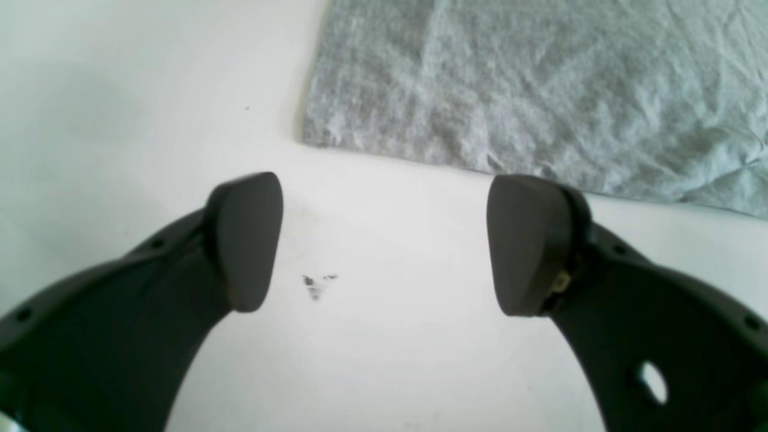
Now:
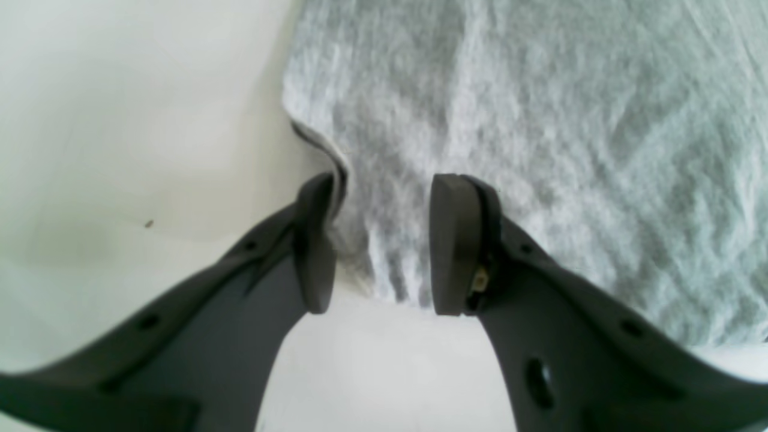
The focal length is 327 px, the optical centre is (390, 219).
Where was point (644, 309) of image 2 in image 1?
[556, 168]
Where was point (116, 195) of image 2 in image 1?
[224, 96]
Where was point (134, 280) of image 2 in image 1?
[233, 139]
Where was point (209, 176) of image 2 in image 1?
[276, 87]
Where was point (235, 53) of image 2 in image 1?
[292, 23]
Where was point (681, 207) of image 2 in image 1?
[586, 109]
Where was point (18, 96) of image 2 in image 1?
[173, 47]
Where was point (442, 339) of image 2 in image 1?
[415, 178]
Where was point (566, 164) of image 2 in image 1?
[502, 82]
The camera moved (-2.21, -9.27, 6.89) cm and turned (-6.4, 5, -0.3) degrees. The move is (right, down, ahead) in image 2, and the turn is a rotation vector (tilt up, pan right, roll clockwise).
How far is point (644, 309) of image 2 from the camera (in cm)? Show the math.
Match in image 1: (556, 168)
Lens distortion: small
Corrected for the turn = (556, 168) rotated by (6.4, -5, 0.3) degrees = (525, 133)
Shift in y = 133 − 309 = -176 px
Pixels from centre = 133 − 219 = -86 px
Depth = (focal length × move down − pixels from centre × move ahead) ÷ shift = (327 × (-9.27) − (-86) × 6.89) ÷ (-176) = (-3031.29 − (-592.54)) ÷ (-176) = -2438.75 ÷ (-176) = 13.9 cm
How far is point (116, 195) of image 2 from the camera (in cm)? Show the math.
Match in image 1: (224, 96)
Lens distortion: small
Corrected for the turn = (224, 96) rotated by (6.4, -5, 0.3) degrees = (177, 43)
Shift in y = 43 − 195 = -152 px
Pixels from centre = 43 − 219 = -176 px
Depth = (focal length × move down − pixels from centre × move ahead) ÷ shift = (327 × (-9.27) − (-176) × 6.89) ÷ (-152) = (-3031.29 − (-1212.64)) ÷ (-152) = -1818.65 ÷ (-152) = 12.0 cm
